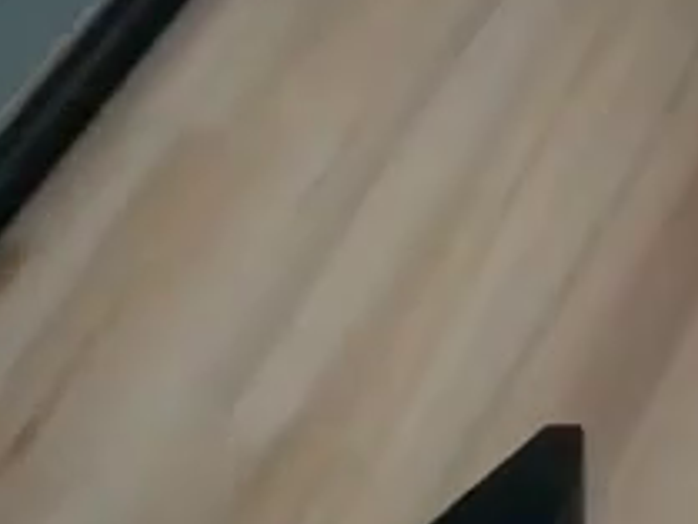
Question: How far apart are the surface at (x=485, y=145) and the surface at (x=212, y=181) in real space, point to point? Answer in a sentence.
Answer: The estimated distance from the surface at (x=212, y=181) to the surface at (x=485, y=145) is 11.4 cm.

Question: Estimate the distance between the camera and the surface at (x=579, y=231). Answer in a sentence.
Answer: The surface at (x=579, y=231) has a depth from the camera of 41.9 cm.

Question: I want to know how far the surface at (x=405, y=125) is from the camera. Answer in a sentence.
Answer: The surface at (x=405, y=125) appears at a camera distance of 46.0 cm.

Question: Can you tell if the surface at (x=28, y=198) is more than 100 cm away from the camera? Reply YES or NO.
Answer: NO

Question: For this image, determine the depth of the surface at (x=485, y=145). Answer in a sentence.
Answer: The surface at (x=485, y=145) lies at roughly 44.7 cm from the camera.

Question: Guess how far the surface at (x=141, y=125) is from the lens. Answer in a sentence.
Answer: The z-distance from the camera to the surface at (x=141, y=125) is 49.3 cm.

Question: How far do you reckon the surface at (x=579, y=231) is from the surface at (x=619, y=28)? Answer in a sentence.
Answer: Taking depth into account, the surface at (x=579, y=231) and the surface at (x=619, y=28) are 9.9 cm apart.

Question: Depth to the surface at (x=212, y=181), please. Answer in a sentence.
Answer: The distance between the lens and the surface at (x=212, y=181) is 47.2 cm.

